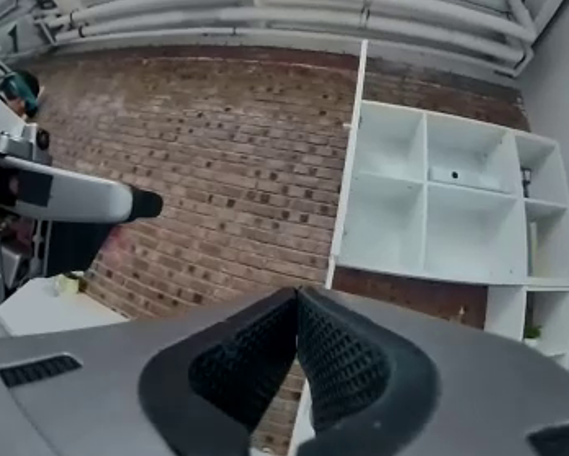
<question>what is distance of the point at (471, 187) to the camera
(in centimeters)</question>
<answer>The point at (471, 187) sits about 85.9 centimeters away.</answer>
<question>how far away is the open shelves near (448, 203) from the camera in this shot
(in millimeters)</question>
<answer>Estimated at 1034 millimeters.</answer>
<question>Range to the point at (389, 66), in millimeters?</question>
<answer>That's 1432 millimeters.</answer>
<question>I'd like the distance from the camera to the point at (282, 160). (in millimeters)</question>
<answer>Estimated at 1389 millimeters.</answer>
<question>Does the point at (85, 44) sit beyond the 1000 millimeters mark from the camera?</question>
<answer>yes</answer>
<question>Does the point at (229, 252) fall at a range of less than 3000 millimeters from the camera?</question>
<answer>yes</answer>
